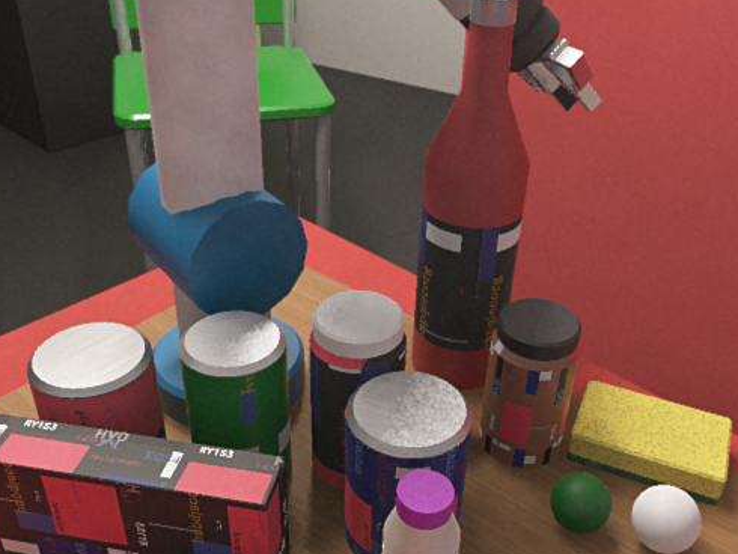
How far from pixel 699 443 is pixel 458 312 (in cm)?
19.7

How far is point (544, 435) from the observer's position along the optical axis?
0.55 m

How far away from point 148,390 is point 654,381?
2.432 ft

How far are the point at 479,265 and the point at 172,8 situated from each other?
0.27m

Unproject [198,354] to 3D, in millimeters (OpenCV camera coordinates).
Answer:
(-102, 47, 476)

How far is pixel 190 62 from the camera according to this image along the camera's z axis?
46.7cm

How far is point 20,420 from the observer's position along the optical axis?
1.540 ft

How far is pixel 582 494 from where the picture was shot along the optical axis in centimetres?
49.9

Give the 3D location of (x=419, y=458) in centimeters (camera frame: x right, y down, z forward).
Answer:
(2.8, 9.9, 42.9)

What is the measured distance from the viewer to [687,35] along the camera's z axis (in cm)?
83.4

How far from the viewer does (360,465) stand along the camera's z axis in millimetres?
450

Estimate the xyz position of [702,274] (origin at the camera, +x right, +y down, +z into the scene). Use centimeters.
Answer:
(39.4, -0.3, 92.3)

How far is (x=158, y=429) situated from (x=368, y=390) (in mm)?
150

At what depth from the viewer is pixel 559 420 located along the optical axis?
0.55m

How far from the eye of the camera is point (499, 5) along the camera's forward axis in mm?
501

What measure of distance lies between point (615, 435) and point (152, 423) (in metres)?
0.32

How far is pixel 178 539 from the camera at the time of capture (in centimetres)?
44.8
